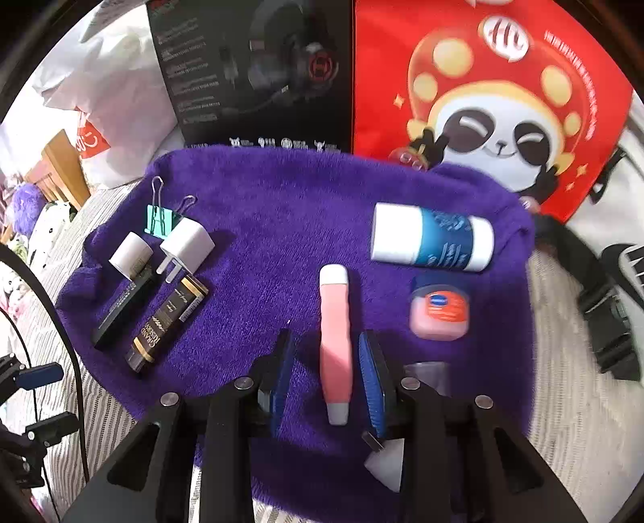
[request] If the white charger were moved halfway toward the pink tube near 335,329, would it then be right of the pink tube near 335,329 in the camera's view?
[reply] no
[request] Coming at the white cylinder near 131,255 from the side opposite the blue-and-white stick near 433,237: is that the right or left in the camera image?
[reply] left
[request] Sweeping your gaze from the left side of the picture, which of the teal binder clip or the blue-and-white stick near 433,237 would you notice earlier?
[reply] the teal binder clip
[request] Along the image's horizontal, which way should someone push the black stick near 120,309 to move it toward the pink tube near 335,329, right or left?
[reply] right
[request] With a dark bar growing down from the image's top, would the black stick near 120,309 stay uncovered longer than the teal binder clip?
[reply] yes
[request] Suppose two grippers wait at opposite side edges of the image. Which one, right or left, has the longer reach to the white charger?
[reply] right
